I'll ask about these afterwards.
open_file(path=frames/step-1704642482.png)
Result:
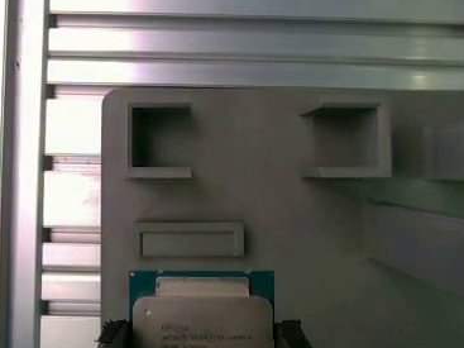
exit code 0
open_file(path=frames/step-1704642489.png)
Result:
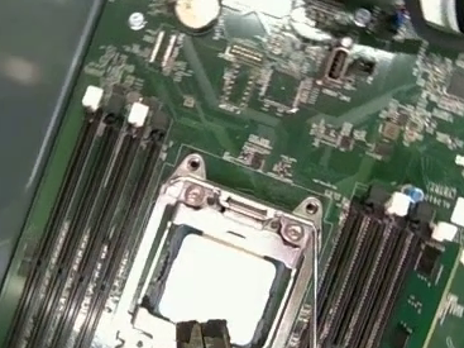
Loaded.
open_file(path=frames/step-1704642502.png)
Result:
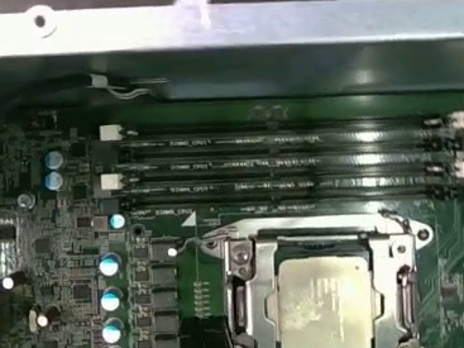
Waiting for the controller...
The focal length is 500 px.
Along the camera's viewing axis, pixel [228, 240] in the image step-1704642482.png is 10.4 inches out.
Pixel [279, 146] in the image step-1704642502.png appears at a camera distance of 9.0 inches.
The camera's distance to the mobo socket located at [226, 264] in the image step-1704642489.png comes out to 8.8 inches.
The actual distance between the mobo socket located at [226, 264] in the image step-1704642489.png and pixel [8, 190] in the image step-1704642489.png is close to 3.8 inches.
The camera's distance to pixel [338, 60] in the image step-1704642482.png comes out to 11.3 inches.
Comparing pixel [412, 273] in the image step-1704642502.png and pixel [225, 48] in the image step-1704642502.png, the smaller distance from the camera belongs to pixel [225, 48] in the image step-1704642502.png.
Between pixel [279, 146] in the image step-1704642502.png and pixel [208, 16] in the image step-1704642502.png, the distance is 6.1 inches.
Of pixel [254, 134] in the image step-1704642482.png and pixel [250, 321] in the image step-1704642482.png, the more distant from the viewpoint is pixel [254, 134] in the image step-1704642482.png.
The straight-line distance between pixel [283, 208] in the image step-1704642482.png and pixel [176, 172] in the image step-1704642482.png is 2.9 inches.
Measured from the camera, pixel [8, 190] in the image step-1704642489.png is 7.5 inches away.
